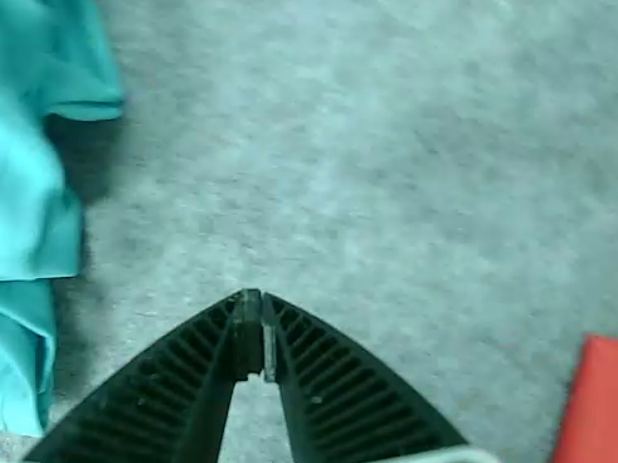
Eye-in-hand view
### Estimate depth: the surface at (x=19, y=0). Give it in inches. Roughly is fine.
5 inches, roughly.

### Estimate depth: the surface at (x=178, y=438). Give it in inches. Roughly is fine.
3 inches, roughly.

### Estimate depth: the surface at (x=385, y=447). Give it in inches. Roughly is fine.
3 inches, roughly.

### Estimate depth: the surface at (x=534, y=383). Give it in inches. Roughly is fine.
9 inches, roughly.

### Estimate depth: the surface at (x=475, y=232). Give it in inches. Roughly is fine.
8 inches, roughly.

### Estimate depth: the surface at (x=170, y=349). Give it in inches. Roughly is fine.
4 inches, roughly.

